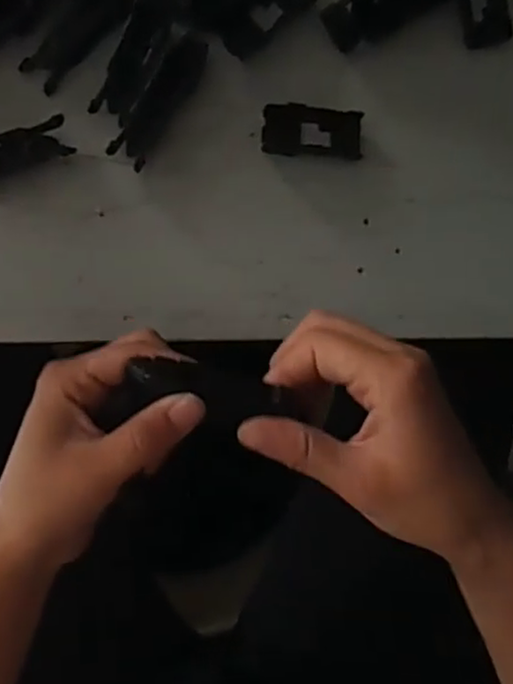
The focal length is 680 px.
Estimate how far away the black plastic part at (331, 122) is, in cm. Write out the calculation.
Opposite edges: (261, 127), (360, 133)
True size ~ 5.2 cm
Size in the image = sqrt((360 - 261)**2 + (133 - 127)**2) = 99 px
Distance from the camera = focal length * true size / size in the image = 680 * 5.2 / 99 = 35.7 cm
